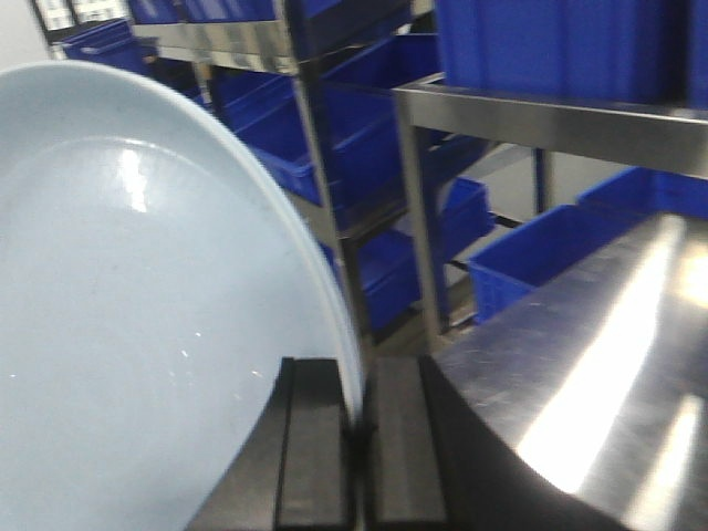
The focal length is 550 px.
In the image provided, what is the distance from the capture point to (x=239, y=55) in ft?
4.416

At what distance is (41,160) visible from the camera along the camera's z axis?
20.2 centimetres

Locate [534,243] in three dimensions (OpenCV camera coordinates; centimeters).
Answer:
(37.9, -0.6, 115.9)

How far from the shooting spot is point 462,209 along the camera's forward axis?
1641 millimetres

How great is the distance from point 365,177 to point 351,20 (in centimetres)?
35.1

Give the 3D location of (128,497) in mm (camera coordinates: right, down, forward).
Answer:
(-74, 82, 181)

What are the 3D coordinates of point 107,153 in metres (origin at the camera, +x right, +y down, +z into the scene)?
(-0.083, -0.032, 0.186)

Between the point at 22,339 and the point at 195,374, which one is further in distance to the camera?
the point at 22,339

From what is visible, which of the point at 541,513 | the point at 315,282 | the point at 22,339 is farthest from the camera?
the point at 22,339

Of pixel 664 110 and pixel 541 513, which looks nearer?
pixel 541 513

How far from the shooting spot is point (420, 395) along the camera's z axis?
0.318ft

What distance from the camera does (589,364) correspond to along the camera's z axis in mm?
414

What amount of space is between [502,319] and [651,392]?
0.130 meters

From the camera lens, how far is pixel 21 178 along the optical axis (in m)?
0.204

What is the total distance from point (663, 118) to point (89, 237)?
0.602 metres

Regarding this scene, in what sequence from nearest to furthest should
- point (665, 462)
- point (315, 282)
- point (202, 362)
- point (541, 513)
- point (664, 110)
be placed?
1. point (541, 513)
2. point (315, 282)
3. point (202, 362)
4. point (665, 462)
5. point (664, 110)

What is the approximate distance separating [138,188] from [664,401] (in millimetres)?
363

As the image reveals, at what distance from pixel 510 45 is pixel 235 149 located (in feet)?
2.294

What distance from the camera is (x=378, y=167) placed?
1333 millimetres

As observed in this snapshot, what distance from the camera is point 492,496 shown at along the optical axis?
0.071m

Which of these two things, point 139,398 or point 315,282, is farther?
point 139,398

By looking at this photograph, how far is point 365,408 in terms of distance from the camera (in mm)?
102

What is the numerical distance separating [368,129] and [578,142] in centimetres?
65.0
